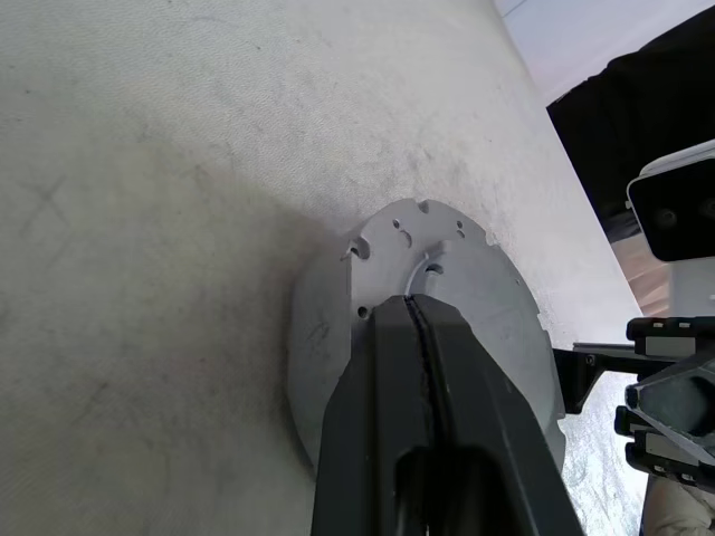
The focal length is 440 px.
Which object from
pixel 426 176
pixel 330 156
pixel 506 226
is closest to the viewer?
pixel 330 156

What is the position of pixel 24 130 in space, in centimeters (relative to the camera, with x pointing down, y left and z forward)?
(-2.8, 6.5, 8.4)

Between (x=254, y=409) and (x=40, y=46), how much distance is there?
0.299 feet

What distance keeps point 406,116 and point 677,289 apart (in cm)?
13.9

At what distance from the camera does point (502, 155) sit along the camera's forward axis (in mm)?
310

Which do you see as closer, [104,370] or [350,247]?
[104,370]

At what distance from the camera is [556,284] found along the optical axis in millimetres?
299

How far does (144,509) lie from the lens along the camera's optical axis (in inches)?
3.06

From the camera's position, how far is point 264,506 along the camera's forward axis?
92mm

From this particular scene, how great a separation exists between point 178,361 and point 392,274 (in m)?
0.05

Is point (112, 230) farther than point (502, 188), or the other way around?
point (502, 188)

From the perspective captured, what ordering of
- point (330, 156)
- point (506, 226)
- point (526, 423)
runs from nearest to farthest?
point (526, 423) < point (330, 156) < point (506, 226)

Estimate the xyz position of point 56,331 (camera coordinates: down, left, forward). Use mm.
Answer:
(10, 54, 77)

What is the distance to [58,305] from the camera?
0.259 ft

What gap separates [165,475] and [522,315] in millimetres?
114

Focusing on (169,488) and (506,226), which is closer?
(169,488)

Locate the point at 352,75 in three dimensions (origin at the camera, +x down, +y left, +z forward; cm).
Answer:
(-8.8, 0.2, 19.2)

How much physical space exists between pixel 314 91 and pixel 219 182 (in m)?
0.07

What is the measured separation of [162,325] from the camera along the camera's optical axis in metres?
0.09

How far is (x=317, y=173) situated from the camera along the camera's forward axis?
0.483 ft

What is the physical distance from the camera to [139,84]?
4.23 inches

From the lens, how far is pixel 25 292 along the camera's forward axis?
0.249 ft

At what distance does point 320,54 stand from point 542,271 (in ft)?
0.64
